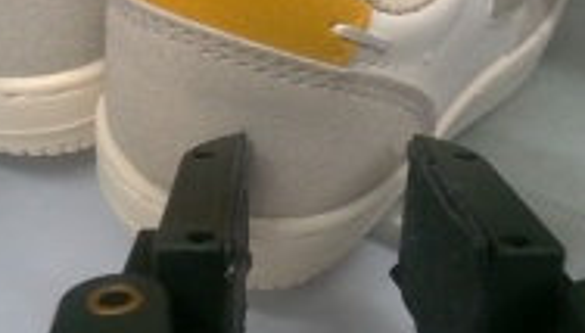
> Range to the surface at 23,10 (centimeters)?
Around 12.3 cm.
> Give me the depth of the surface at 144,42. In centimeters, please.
Close to 10.8 cm.
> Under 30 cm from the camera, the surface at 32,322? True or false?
True
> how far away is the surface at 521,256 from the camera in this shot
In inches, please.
Depth: 2.8 in.
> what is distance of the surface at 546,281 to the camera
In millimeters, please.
73 mm.
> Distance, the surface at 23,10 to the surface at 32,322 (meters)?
My estimate is 0.063 m.
